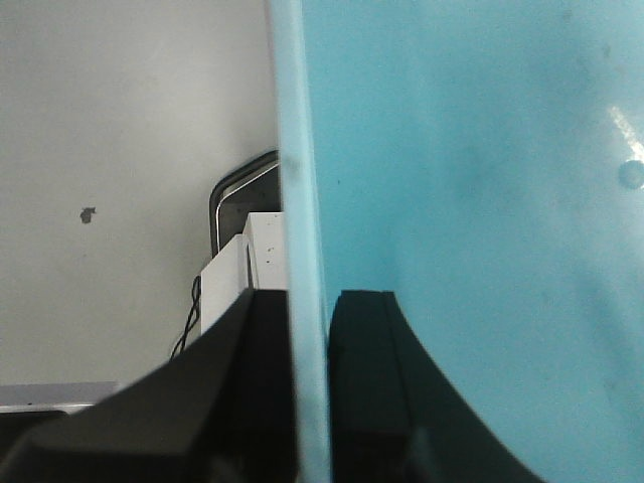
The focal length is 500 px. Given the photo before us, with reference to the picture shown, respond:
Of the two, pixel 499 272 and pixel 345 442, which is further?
pixel 499 272

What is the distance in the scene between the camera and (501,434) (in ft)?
0.590

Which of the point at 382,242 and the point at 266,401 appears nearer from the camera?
the point at 266,401

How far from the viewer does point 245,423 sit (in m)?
0.075

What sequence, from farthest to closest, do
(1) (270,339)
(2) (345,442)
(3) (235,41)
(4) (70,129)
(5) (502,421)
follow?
(3) (235,41) > (4) (70,129) > (5) (502,421) > (1) (270,339) > (2) (345,442)

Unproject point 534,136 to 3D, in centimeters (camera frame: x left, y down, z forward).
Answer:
(-8.3, -3.0, 18.5)

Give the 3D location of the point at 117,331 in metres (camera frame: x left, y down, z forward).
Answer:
(0.419, 0.245, 1.083)

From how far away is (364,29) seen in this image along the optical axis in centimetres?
18.4

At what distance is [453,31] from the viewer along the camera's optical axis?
0.185 metres

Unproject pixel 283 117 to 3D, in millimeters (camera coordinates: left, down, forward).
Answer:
(5, -20, 99)

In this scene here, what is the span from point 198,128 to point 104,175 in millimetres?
209

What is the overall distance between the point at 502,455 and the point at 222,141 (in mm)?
1042

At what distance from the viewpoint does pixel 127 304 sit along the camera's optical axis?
3.504ft

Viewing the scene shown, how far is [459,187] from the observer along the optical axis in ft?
0.593

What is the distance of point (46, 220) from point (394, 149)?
0.966 m

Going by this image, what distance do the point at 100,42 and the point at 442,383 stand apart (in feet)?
3.474

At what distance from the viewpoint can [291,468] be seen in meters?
0.078

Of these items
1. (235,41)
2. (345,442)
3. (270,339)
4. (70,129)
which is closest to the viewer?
(345,442)

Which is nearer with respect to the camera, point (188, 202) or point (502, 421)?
point (502, 421)

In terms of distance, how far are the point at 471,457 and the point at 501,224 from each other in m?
0.129

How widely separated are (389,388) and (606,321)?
0.144 meters

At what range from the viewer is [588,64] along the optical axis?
189mm

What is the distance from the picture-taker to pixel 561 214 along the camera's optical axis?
18.4 centimetres
